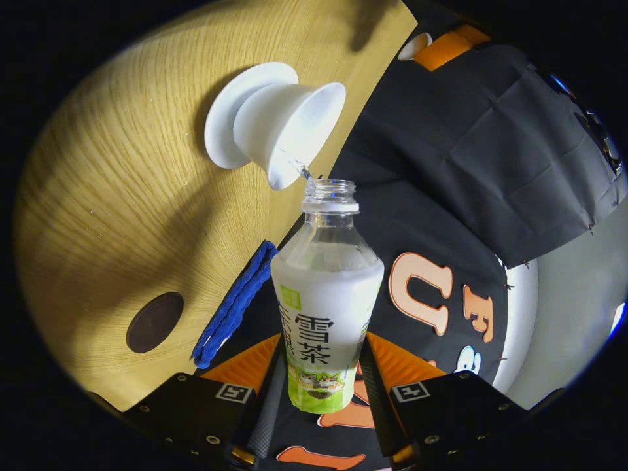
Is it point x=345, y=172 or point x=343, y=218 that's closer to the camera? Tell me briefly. Weighing point x=345, y=172 against point x=343, y=218 for camera distance, the nearer is point x=343, y=218.
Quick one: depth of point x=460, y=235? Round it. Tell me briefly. Relative to the camera, point x=460, y=235 sits at a depth of 0.89 m.
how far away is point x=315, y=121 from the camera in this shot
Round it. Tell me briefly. The range from the camera to point x=315, y=121 is 0.10 m.
